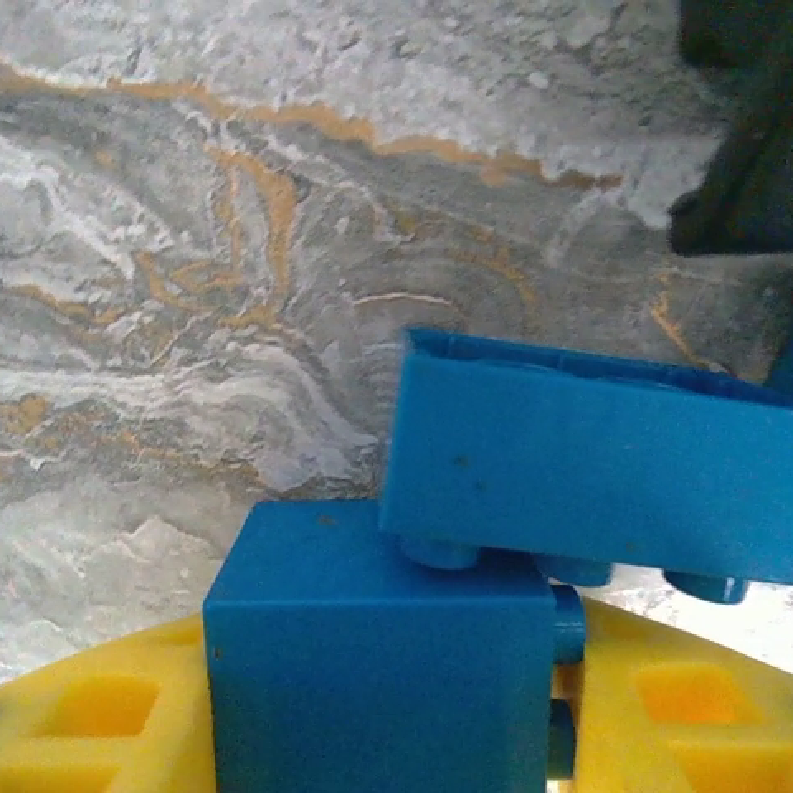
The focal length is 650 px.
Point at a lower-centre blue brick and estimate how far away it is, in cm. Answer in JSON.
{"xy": [369, 669], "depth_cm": 7.1}
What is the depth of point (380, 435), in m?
0.099
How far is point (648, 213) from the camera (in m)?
0.092
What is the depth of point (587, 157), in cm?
9.1
